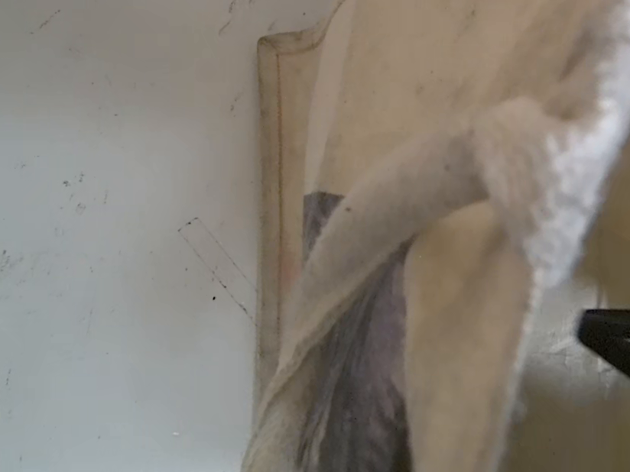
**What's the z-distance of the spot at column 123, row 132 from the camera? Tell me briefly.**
Approximately 12.3 in.

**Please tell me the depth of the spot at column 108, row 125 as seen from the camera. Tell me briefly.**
12.2 in, roughly.

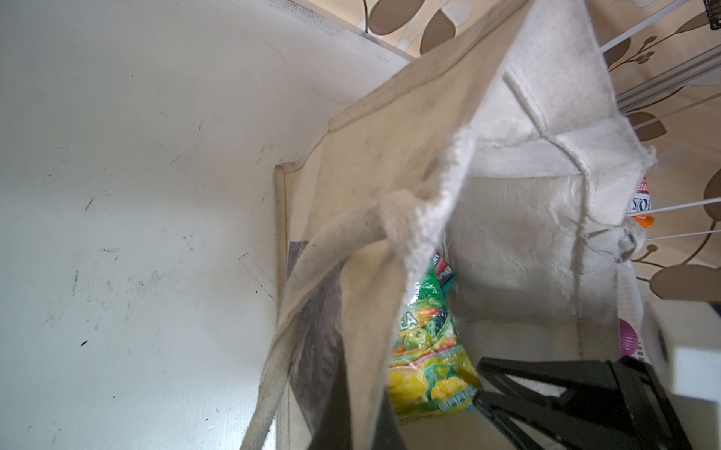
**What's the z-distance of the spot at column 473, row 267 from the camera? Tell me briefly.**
Approximately 11.0 in.

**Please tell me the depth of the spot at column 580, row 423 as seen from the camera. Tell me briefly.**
5.8 in, roughly.

